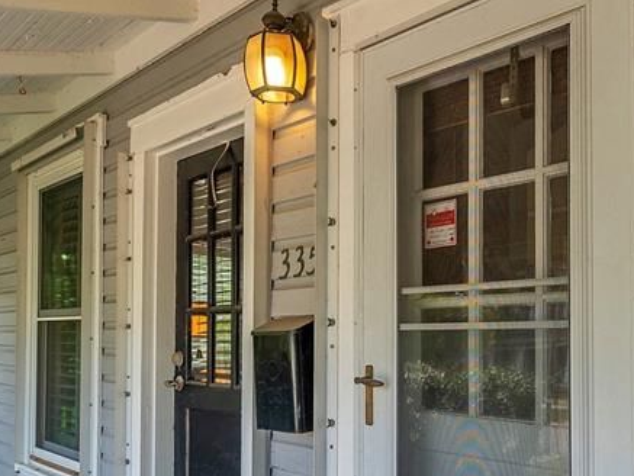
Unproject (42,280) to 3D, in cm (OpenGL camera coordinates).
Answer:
(-177, -32, -439)

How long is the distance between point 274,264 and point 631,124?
4.59 feet

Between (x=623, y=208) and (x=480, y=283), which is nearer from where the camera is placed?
(x=623, y=208)

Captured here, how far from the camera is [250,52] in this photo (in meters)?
2.29

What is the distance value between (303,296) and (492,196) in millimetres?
824

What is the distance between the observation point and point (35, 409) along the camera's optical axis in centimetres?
426

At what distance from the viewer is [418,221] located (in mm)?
1860

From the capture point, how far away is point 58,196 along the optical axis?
434cm

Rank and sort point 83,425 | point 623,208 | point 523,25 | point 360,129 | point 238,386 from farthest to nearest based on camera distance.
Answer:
point 83,425 > point 238,386 > point 360,129 > point 523,25 > point 623,208

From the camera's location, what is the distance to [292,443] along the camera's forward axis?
2.20m

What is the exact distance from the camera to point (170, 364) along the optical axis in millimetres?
3154

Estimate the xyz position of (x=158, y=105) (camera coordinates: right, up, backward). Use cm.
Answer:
(-71, 60, -317)

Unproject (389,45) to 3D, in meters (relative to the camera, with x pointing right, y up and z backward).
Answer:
(0.24, 0.58, -1.99)

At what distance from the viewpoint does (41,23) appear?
3.26 metres

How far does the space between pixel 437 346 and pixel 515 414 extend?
31 cm

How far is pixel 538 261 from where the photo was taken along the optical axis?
1525 mm

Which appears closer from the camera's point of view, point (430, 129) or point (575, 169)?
point (575, 169)

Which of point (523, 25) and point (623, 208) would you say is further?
point (523, 25)

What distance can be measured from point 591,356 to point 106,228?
2.84 m

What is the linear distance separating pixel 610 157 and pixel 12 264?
14.8 ft

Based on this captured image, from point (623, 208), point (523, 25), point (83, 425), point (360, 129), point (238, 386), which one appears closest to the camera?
point (623, 208)

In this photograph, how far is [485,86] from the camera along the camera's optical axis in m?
1.75

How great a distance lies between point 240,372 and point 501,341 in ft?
4.88
